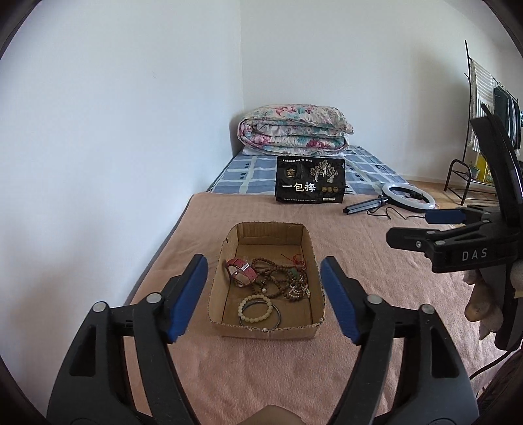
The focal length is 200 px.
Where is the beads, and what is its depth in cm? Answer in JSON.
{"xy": [281, 278], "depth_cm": 38.7}
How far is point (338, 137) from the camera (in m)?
1.18
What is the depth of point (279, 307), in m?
0.33
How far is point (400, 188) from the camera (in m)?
0.76
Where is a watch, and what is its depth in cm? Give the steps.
Location: (240, 271)
Endpoints: (230, 259), (250, 284)
Size in the image = sqrt((250 - 230)**2 + (284 - 259)**2) = 32 px
Real size ~ 6.0 cm
Distance = focal length * real size / size in the image = 200 * 6.0 / 32 = 37.5 cm
